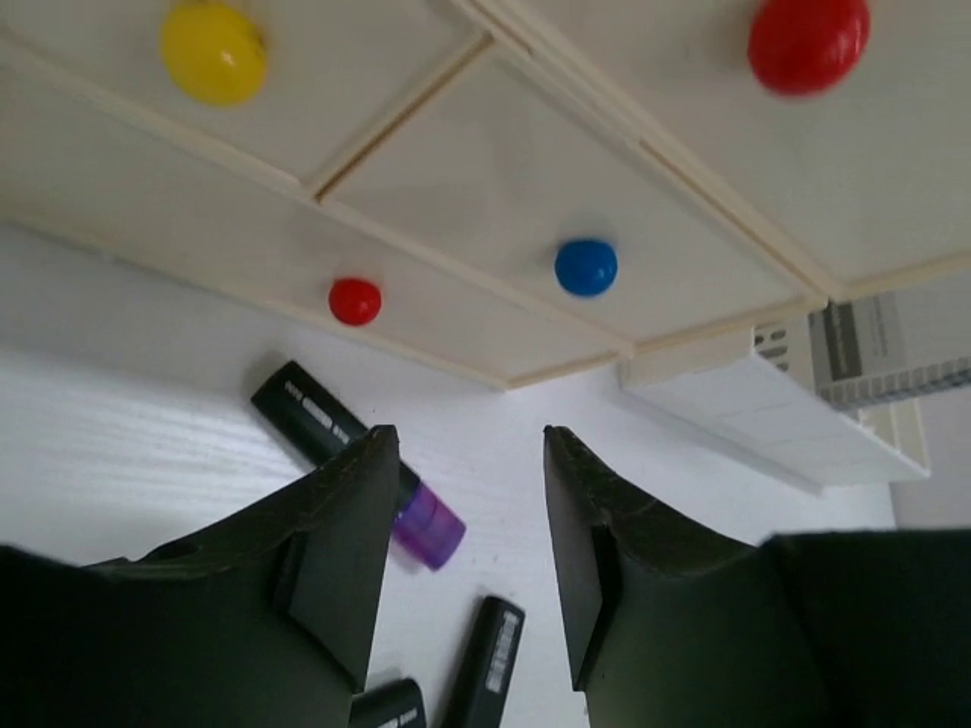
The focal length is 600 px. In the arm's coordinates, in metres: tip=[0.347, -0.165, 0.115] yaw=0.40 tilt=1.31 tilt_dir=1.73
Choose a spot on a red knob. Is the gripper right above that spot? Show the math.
Red knob: at (807, 44)
Spot straight below the gripper: (286, 485)
Gap right in the image ≈ -0.001 m
Gap up in the image ≈ 0.052 m
Image right, in the arm's axes = (cos(yaw), sin(yaw)) = (cos(0.40), sin(0.40)) = (0.921, 0.389)
Image up, in the arm's axes = (-sin(yaw), cos(yaw)) = (-0.389, 0.921)
Move = gap right × image right + gap up × image up = -0.001 × (0.921, 0.389) + 0.052 × (-0.389, 0.921) = (-0.021, 0.048) m
Target = tip + move = (0.347, -0.165) + (-0.021, 0.048) = (0.326, -0.117) m
Distance to move = √((-0.021)² + 0.048²) = 0.052 m
Lined up (within 0.02 m)? 0.052 ≥ 0.02, so no
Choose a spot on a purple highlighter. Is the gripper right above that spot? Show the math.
Purple highlighter: at (308, 416)
Spot straight below the gripper: (286, 485)
Gap right in the image ≈ 0.001 m
Gap up in the image ≈ 0.025 m
Image right, in the arm's axes = (cos(yaw), sin(yaw)) = (cos(0.40), sin(0.40)) = (0.921, 0.389)
Image up, in the arm's axes = (-sin(yaw), cos(yaw)) = (-0.389, 0.921)
Move = gap right × image right + gap up × image up = 0.001 × (0.921, 0.389) + 0.025 × (-0.389, 0.921) = (-0.009, 0.023) m
Target = tip + move = (0.347, -0.165) + (-0.009, 0.023) = (0.338, -0.142) m
Distance to move = √((-0.009)² + 0.023²) = 0.025 m
Lined up (within 0.02 m)? 0.025 ≥ 0.02, so no
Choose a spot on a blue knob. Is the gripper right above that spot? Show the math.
Blue knob: at (584, 266)
Spot straight below the gripper: (286, 485)
Gap right in the image ≈ 0.033 m
Gap up in the image ≈ 0.055 m
Image right, in the arm's axes = (cos(yaw), sin(yaw)) = (cos(0.40), sin(0.40)) = (0.921, 0.389)
Image up, in the arm's axes = (-sin(yaw), cos(yaw)) = (-0.389, 0.921)
Move = gap right × image right + gap up × image up = 0.033 × (0.921, 0.389) + 0.055 × (-0.389, 0.921) = (0.009, 0.063) m
Target = tip + move = (0.347, -0.165) + (0.009, 0.063) = (0.356, -0.102) m
Distance to move = √(0.009² + 0.063²) = 0.064 m
Lined up (within 0.02 m)? 0.064 ≥ 0.02, so no
